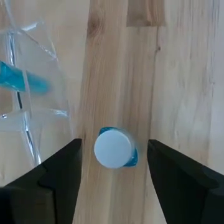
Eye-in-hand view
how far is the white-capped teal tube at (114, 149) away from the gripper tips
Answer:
0.6 centimetres
